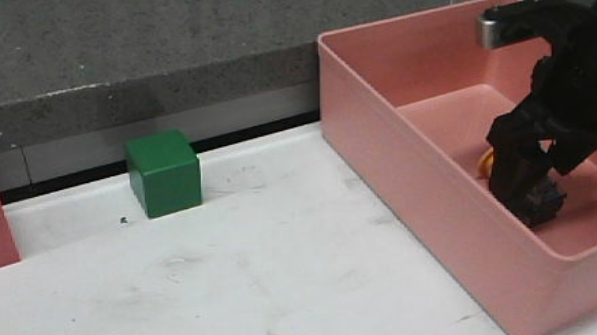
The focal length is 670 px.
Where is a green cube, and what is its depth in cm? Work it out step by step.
Location: (161, 159)
Edge pixels: (155, 135), (174, 210)
Span in the image = √((174 − 155)² + (210 − 135)²) = 77 px
True span ≈ 6.4 cm
Distance = focal length × true span ÷ span in the image = 670 × 6.4 ÷ 77 = 55.7 cm
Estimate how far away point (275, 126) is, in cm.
66.2
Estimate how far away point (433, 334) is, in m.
0.493
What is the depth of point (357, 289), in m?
0.522
